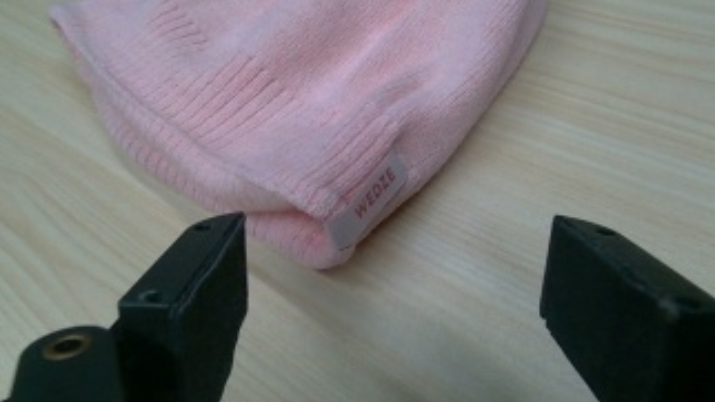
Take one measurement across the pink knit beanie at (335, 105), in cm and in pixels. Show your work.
True span ~ 15.2 cm
Opposite edges: (96, 105), (489, 105)
Span in the image = 489 - 96 = 393 px
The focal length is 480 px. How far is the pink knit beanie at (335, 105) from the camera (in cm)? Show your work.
Depth = focal length * true span / span in the image = 480 * 15.2 / 393 = 18.6 cm
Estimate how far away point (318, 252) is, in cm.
14.3
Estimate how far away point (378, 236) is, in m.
0.157
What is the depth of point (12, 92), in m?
0.231
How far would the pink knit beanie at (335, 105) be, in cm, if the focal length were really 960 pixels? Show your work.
Depth = focal length * true span / span in the image = 960 * 15.2 / 393 = 37.1 cm
